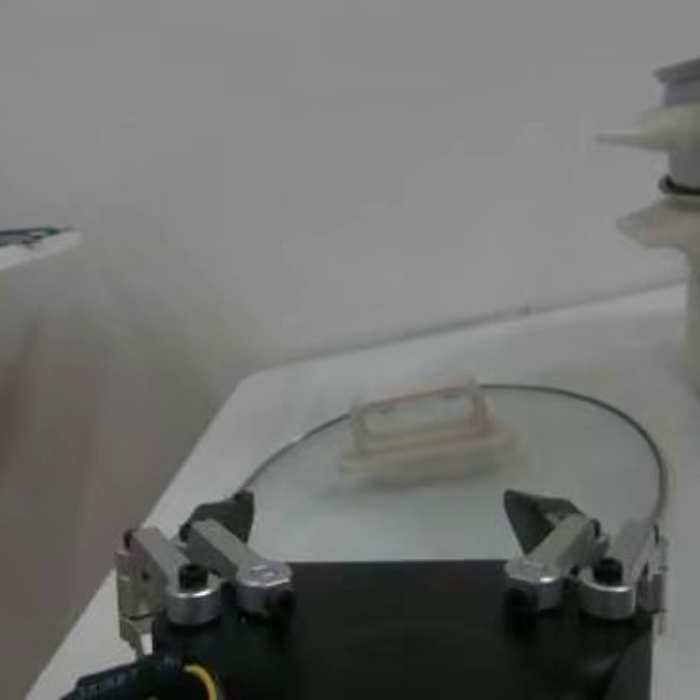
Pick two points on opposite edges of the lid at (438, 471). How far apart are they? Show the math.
Physical span ≈ 29.2 cm
Edges: (253, 475), (664, 468)
Span in pixels = √((664 − 253)² + (475 − 468)²) = 411 px
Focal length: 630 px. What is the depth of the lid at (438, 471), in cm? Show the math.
Distance from the camera = focal length × physical span ÷ span in pixels = 630 × 29.2 ÷ 411 = 44.8 cm
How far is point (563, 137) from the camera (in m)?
0.656
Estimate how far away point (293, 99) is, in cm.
67.8
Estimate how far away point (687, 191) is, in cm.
37.6
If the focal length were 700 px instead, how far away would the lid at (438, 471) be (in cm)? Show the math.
Distance from the camera = focal length × physical span ÷ span in pixels = 700 × 29.2 ÷ 411 = 49.7 cm
